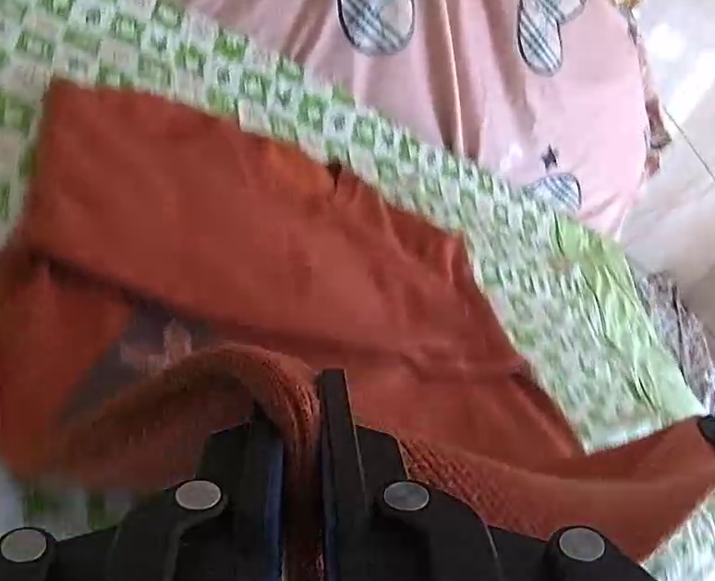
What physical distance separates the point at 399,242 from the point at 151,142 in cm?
29.9

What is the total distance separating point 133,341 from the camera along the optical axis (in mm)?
287

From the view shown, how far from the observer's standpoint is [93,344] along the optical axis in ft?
0.874

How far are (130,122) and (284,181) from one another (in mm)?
161

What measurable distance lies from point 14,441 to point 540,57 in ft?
2.853

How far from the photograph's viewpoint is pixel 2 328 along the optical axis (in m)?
0.242

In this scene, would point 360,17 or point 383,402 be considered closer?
point 383,402

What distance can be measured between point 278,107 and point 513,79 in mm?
403

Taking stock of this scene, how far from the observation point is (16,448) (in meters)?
0.209

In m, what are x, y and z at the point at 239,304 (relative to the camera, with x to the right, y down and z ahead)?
(-0.078, 0.010, 0.373)

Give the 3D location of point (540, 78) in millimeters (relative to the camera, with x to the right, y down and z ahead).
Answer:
(303, -335, 846)

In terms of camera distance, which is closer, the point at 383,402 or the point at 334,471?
the point at 334,471

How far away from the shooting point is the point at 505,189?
918 millimetres

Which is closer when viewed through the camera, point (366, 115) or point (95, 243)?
point (95, 243)

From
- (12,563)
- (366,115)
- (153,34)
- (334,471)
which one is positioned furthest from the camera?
(366,115)

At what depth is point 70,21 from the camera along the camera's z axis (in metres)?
0.465

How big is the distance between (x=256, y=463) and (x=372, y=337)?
36.0 cm

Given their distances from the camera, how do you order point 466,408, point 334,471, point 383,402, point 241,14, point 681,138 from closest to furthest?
point 334,471, point 383,402, point 466,408, point 241,14, point 681,138

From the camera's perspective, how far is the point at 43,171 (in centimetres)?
31.9

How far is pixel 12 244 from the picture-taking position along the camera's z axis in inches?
10.58

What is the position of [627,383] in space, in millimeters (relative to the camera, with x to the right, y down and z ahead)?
(395, 141, 762)

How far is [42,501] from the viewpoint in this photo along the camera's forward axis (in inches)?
8.11

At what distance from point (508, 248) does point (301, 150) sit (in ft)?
1.202
